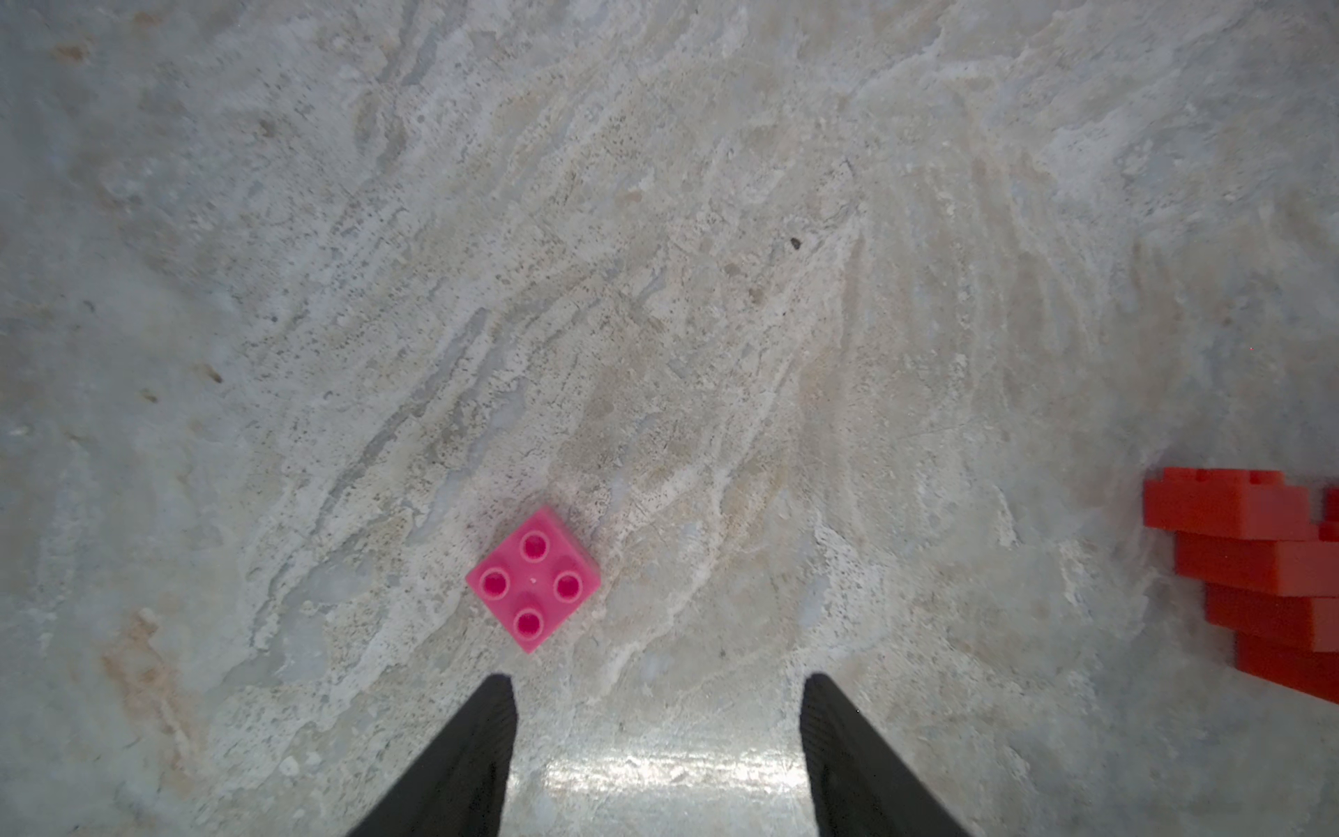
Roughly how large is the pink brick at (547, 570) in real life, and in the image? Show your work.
True size ≈ 3.4 cm
Edges: (495, 615), (579, 543)
Apparent size = √((579 − 495)² + (615 − 543)²) = 111 px
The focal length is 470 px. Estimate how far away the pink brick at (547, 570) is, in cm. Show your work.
Depth = focal length × true size / apparent size = 470 × 3.4 / 111 = 14.4 cm
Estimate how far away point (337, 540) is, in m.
0.164
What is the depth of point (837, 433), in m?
0.186
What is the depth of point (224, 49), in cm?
16.5
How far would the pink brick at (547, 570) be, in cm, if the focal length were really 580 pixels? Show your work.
Depth = focal length × true size / apparent size = 580 × 3.4 / 111 = 17.8 cm
